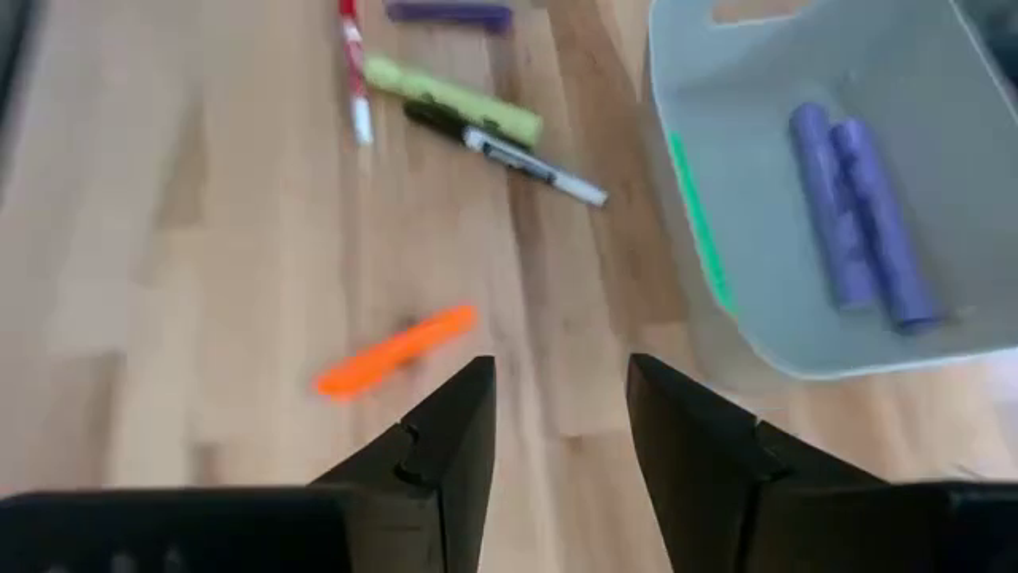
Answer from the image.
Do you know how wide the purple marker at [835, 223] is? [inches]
0.8 in
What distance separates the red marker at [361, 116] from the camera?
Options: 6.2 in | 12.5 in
12.5 in
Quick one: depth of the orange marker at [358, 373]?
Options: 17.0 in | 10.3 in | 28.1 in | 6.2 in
10.3 in
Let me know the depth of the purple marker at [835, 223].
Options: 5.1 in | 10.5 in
10.5 in
